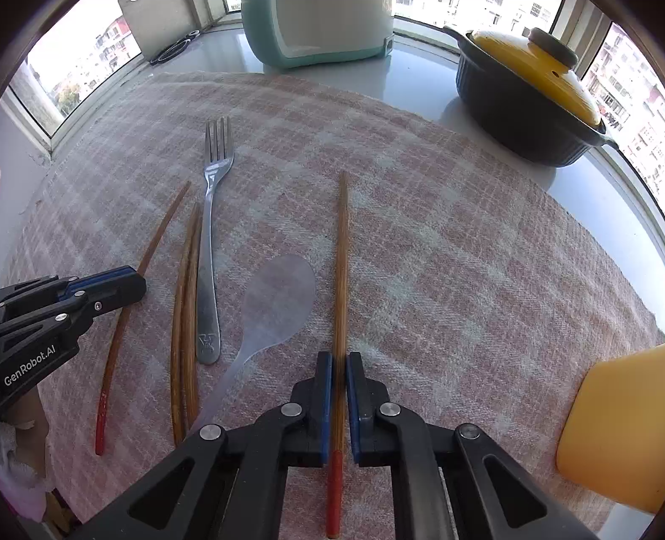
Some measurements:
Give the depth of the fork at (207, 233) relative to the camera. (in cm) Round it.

approximately 15 centimeters

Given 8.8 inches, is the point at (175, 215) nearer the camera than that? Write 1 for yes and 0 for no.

1

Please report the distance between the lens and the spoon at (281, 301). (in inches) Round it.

approximately 5 inches

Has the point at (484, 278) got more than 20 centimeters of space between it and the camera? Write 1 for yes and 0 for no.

0

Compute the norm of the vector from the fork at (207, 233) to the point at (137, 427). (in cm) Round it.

approximately 14 centimeters

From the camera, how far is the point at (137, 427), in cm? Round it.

approximately 11 centimeters

